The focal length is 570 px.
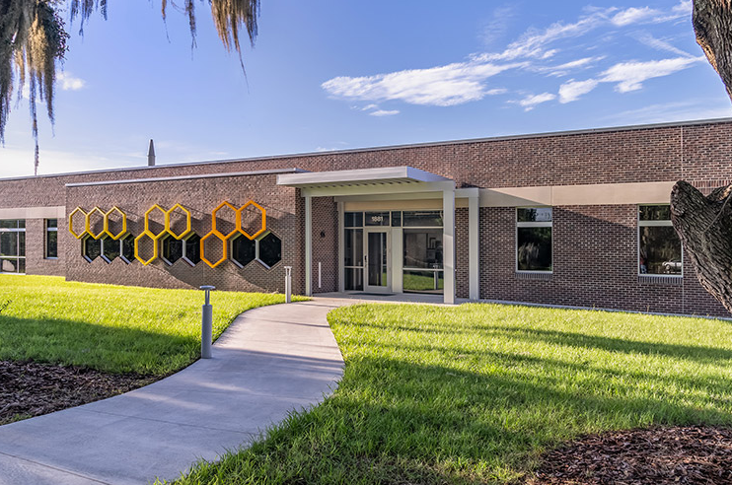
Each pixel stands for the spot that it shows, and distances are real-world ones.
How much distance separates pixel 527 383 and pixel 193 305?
10.3 metres

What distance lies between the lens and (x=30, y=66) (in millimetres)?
8082

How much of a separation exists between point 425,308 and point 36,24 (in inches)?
422

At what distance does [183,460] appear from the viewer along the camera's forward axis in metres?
4.55

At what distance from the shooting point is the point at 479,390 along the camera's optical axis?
670 centimetres

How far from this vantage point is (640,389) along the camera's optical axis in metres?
6.92

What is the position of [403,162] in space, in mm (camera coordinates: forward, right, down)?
(19906, 1336, -2831)

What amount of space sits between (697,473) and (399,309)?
1075 centimetres

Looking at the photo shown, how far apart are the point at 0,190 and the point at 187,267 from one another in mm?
16292

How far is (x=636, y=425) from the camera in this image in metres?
5.57

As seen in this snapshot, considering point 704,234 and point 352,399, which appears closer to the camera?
point 704,234

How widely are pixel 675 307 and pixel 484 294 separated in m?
5.24

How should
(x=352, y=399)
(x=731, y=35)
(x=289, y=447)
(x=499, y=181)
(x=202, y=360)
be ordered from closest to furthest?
(x=731, y=35), (x=289, y=447), (x=352, y=399), (x=202, y=360), (x=499, y=181)

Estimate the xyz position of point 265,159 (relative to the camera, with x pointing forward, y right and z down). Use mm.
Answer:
(23656, -4195, -3496)

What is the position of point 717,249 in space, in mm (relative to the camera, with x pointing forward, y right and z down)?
(3680, 2268, 47)

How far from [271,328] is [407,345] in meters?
3.36

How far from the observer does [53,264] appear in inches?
1087

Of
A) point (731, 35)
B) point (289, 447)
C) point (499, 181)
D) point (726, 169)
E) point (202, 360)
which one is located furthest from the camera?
point (499, 181)

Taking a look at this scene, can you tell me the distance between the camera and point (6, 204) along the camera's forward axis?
29.9m

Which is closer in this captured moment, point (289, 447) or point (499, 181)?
point (289, 447)

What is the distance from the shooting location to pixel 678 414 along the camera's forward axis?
232 inches

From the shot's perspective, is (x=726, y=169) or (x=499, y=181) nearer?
(x=726, y=169)

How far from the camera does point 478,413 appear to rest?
5.82m
